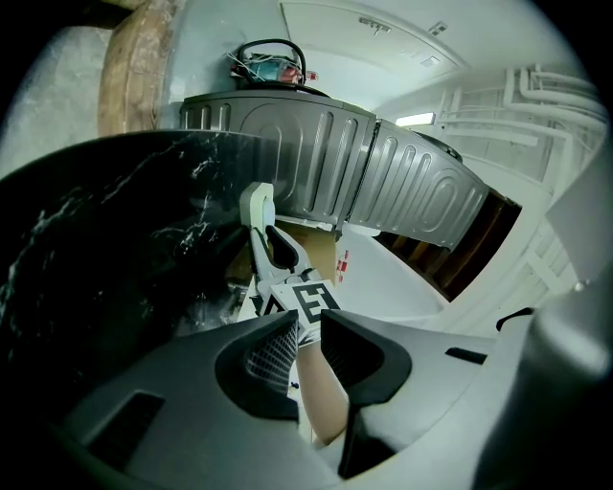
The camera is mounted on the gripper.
For the point at (374, 275) versus the point at (390, 132), the deeper object is the point at (374, 275).
The point at (374, 331) has a depth from the camera of seven centimetres.
Of the two, the point at (199, 182) and the point at (365, 324), the one nearest the camera is the point at (365, 324).
Between the point at (419, 211) and the point at (378, 157), the one more in the foreground is the point at (378, 157).
